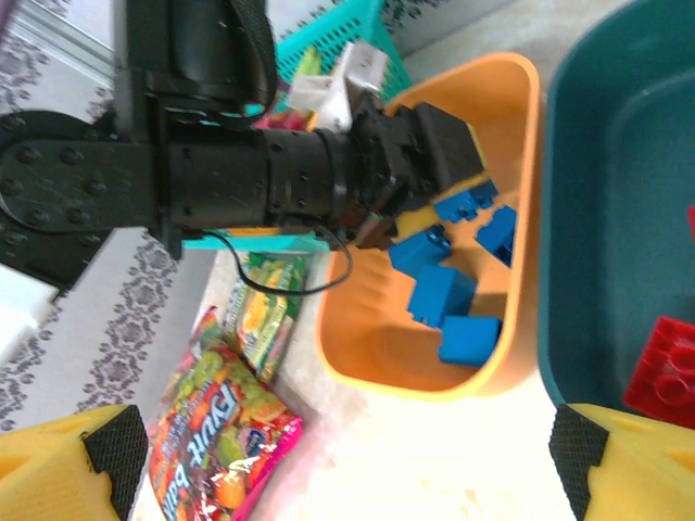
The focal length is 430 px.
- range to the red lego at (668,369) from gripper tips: 19.1 cm
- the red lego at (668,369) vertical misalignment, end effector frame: down: 6.2 cm
